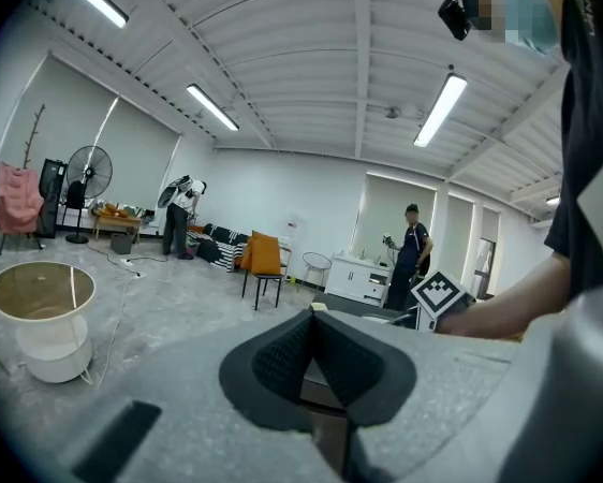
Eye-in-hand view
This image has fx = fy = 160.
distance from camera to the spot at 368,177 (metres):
3.1
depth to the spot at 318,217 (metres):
3.3
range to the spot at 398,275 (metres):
1.8
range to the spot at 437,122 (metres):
1.2
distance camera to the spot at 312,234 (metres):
3.3
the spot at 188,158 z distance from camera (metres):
3.5
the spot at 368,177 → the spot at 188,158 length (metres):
4.5
